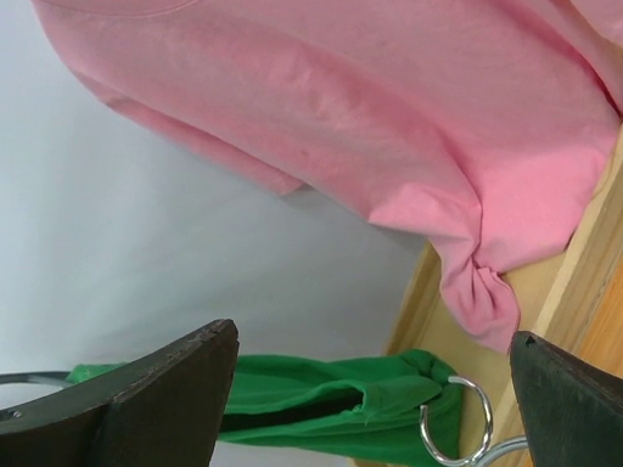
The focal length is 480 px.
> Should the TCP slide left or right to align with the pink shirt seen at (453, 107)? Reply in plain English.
To bring the tool in line with the pink shirt seen at (453, 107), nudge it right.
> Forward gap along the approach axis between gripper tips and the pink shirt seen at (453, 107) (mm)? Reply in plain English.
The gripper's remaining advance to be level with the pink shirt seen at (453, 107) is 333 mm.
